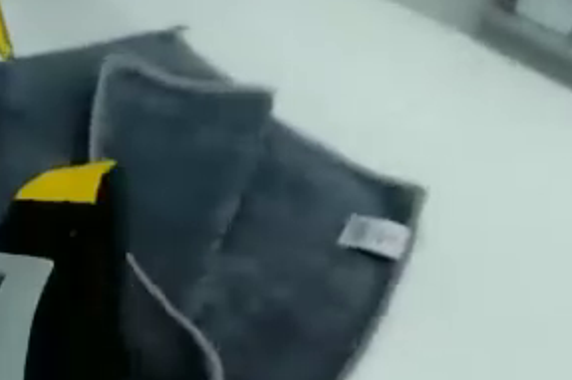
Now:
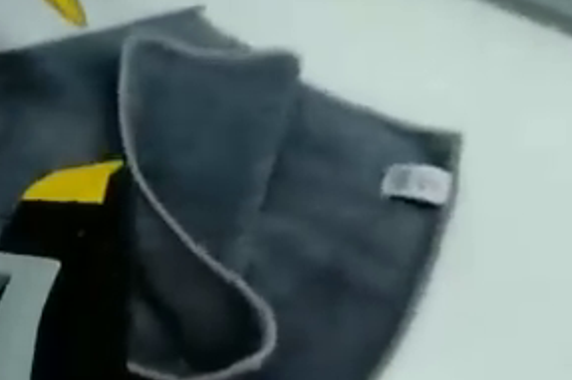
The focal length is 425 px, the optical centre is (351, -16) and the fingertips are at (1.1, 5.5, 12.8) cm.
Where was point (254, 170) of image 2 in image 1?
[218, 210]
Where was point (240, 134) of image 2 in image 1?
[208, 172]
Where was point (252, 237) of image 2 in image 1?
[212, 278]
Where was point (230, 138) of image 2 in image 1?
[197, 175]
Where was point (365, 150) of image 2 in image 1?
[330, 198]
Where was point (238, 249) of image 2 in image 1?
[195, 290]
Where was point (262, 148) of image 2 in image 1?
[228, 188]
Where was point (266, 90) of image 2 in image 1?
[237, 128]
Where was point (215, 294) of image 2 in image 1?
[169, 334]
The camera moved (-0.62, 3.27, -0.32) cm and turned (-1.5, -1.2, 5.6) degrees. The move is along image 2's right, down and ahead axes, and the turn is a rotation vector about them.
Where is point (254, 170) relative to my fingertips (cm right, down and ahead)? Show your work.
In image 1: (218, 210)
Lens distortion: too large to triangulate
Estimated depth ≈ 25.5 cm
Right of the camera ≈ -6.4 cm
Down from the camera ≈ 12.2 cm
Offset = (right, down, depth) − fingertips = (-6.4, 12.2, 25.5) − (1.1, 5.5, 12.8) = (-7.5, 6.7, 12.7) cm
If I closed now, would that point be between the fingertips? no
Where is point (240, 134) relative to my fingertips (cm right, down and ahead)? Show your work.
In image 1: (208, 172)
Lens distortion: too large to triangulate
Estimated depth ≈ 28.8 cm
Right of the camera ≈ -8.1 cm
Down from the camera ≈ 10.9 cm
Offset = (right, down, depth) − fingertips = (-8.1, 10.9, 28.8) − (1.1, 5.5, 12.8) = (-9.2, 5.4, 16.0) cm
If I closed now, would that point be between the fingertips? no
